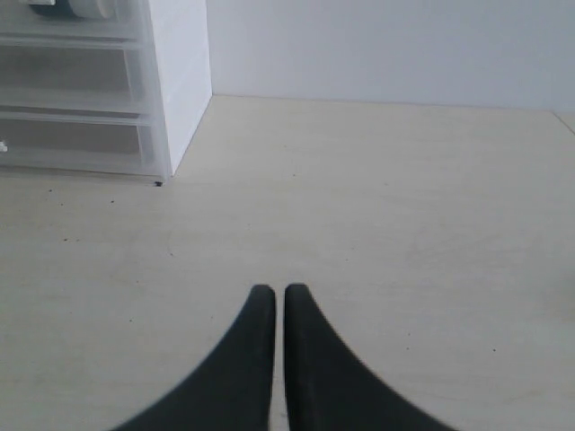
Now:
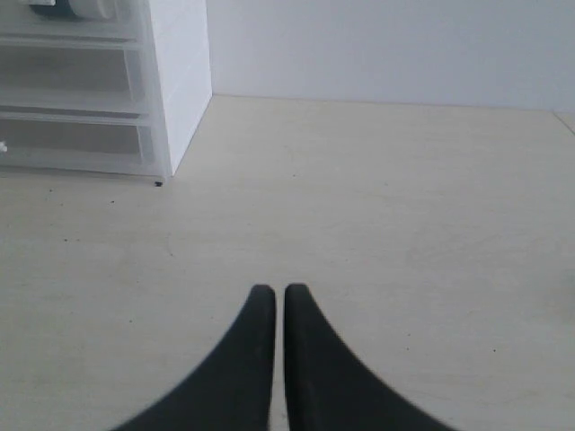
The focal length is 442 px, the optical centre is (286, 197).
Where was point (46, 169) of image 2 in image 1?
[46, 168]
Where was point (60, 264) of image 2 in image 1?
[60, 264]
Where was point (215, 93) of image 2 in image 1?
[215, 93]
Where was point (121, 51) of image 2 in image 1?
[121, 51]
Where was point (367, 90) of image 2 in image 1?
[366, 89]
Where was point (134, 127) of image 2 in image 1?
[134, 127]
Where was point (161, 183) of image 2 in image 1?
[161, 183]
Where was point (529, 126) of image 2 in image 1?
[529, 125]
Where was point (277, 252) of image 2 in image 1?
[277, 252]
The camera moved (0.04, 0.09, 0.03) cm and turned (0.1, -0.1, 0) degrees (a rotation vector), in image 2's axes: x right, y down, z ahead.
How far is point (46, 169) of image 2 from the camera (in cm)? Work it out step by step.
Match in image 1: (46, 168)
Lens distortion: small
Corrected for the turn = (46, 168) rotated by (-0.1, 0.1, 0) degrees = (47, 169)
Parallax in x = 47 - 46 = 1 px, too small to triangulate
Depth by eye: about 49.3 cm
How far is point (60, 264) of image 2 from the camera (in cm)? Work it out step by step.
Match in image 1: (60, 264)
Lens distortion: small
Corrected for the turn = (60, 264) rotated by (-0.1, 0.1, 0) degrees = (61, 265)
Parallax in x = 61 - 60 = 1 px, too small to triangulate
Depth by eye: about 37.4 cm
